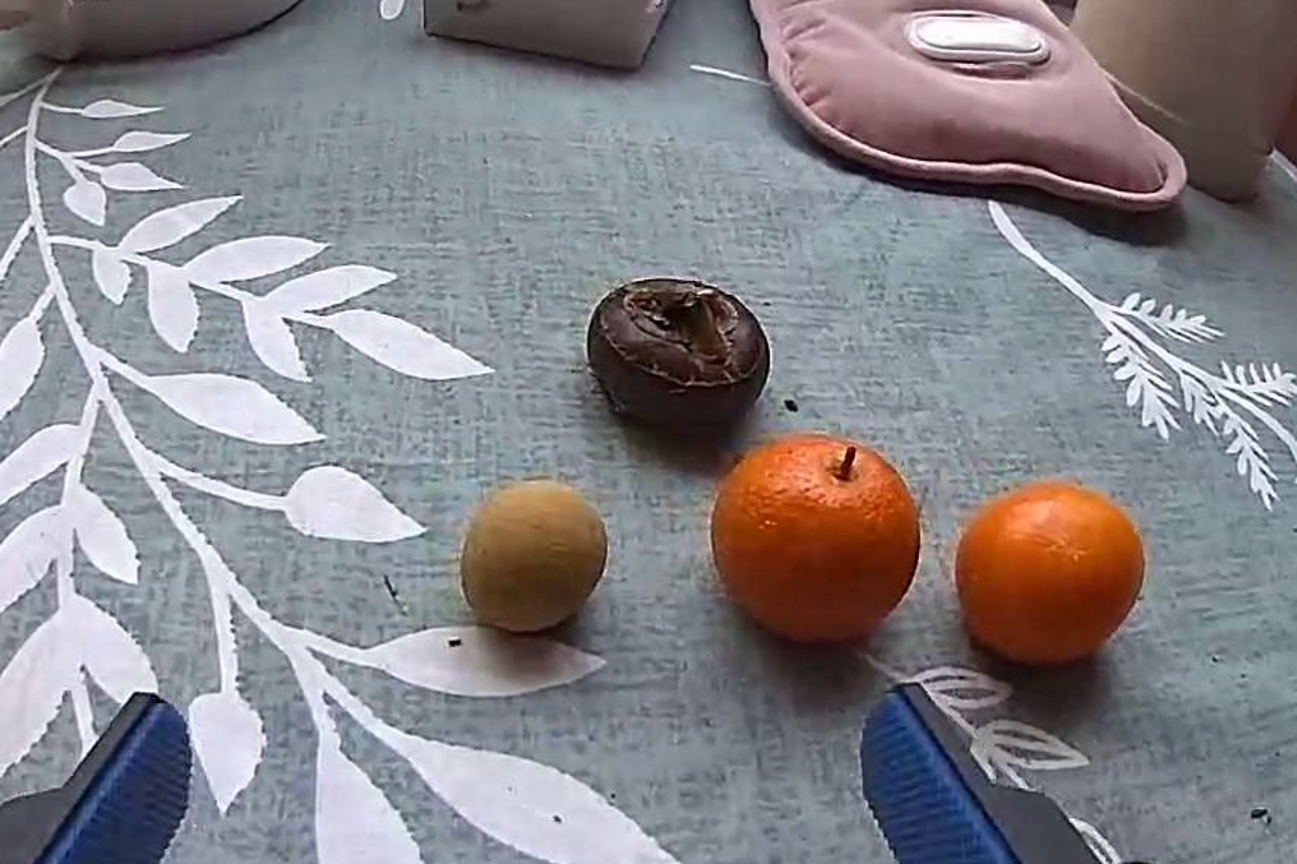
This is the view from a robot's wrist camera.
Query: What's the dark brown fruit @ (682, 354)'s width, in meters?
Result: 0.040 m
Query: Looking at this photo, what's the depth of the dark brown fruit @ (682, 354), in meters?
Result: 0.199 m
